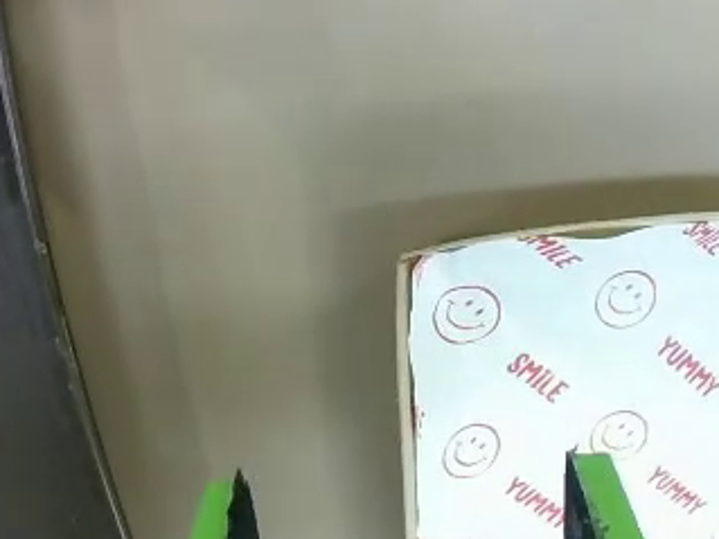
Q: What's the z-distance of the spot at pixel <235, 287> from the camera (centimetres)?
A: 21.5 cm
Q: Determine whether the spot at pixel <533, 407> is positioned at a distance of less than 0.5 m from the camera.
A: Yes
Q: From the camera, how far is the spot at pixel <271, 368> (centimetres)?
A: 22.3 cm
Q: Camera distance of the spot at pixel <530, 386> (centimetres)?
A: 22.5 cm
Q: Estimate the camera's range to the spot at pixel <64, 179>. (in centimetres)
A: 20.5 cm
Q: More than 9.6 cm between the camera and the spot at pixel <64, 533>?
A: Yes
